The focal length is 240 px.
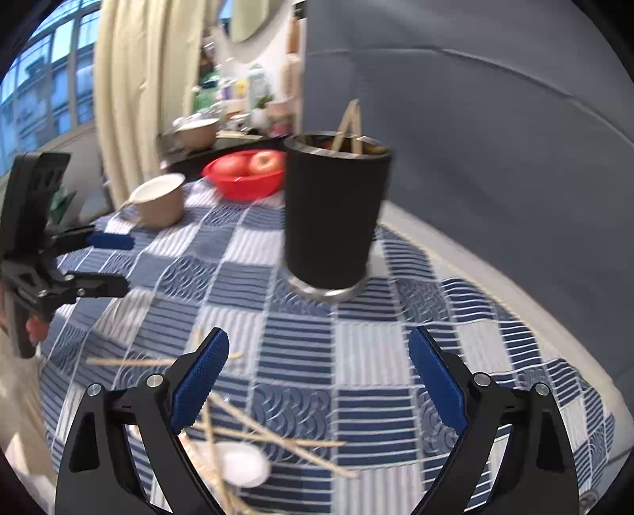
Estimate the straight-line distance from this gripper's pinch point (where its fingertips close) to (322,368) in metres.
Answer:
0.104

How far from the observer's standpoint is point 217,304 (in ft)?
0.847

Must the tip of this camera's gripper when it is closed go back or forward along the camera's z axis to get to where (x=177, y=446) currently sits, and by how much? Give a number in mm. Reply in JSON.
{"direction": "back", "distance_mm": 88}

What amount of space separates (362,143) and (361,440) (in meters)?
0.291

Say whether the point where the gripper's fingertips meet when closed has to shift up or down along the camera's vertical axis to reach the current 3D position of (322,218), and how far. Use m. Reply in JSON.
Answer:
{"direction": "up", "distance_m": 0.077}

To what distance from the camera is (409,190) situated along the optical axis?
41.4 centimetres

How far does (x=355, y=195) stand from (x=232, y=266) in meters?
0.189

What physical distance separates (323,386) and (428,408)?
103mm

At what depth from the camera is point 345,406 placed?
0.607 ft

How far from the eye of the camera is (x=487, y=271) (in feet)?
1.084

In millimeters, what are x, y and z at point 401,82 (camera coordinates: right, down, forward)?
(147, -313, 318)

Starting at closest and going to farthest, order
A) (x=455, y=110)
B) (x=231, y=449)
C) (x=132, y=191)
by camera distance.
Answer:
(x=231, y=449), (x=455, y=110), (x=132, y=191)

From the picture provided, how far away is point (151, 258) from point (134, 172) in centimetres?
85.9

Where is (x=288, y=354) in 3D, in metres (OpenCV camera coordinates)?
(-0.027, 0.087, 0.222)

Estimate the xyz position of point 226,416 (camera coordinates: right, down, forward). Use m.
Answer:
(-0.077, 0.130, 0.168)

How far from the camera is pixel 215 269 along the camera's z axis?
300 millimetres

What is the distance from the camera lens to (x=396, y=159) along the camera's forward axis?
40.7cm

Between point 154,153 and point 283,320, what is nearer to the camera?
point 283,320

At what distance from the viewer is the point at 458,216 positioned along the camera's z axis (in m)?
0.353

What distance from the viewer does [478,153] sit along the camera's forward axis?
0.276 metres

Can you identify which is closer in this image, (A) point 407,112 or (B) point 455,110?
(B) point 455,110

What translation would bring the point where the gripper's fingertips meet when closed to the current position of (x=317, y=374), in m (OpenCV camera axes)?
(0.000, 0.065, 0.079)

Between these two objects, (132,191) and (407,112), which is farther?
(132,191)

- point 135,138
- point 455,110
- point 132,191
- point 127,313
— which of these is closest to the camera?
point 127,313

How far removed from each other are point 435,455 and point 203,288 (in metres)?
0.307

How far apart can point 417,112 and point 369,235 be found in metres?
0.265

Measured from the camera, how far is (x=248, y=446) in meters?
0.136
